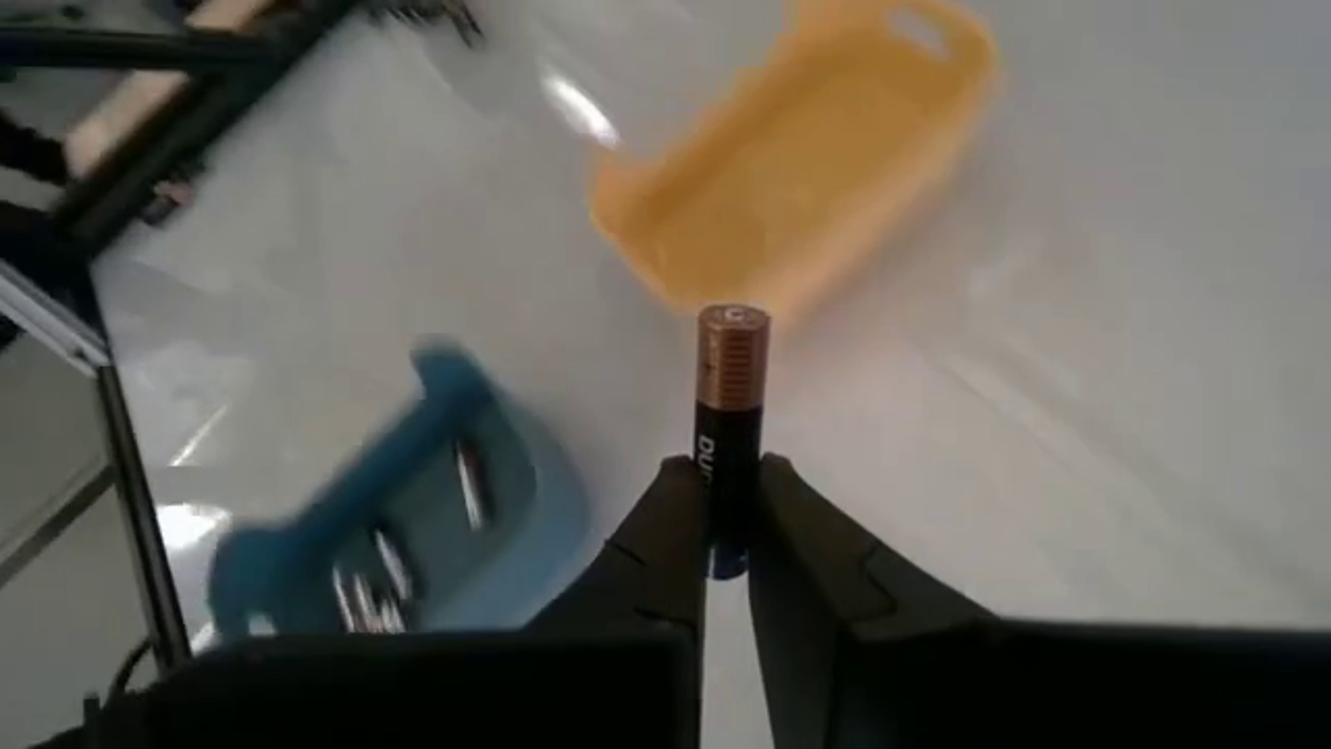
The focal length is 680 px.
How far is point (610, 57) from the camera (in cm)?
39.5
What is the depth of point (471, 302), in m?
0.371
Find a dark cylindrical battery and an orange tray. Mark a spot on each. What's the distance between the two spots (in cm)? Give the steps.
Dark cylindrical battery: at (733, 323), depth: about 9.4 cm
Orange tray: at (745, 219), depth: about 31.8 cm
Offset across the image: about 7.2 cm
Depth offset = 31.8 - 9.4 = 22.4 cm
Straight-line distance = sqrt(offset across the image^2 + depth offset^2) = sqrt(7.2^2 + 22.4^2) = 23.5 cm
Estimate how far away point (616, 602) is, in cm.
6.0
